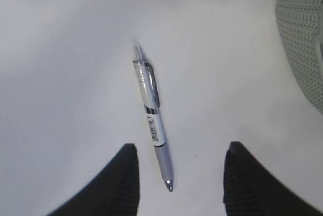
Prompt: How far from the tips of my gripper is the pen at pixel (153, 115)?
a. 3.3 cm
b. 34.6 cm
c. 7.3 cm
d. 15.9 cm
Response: d

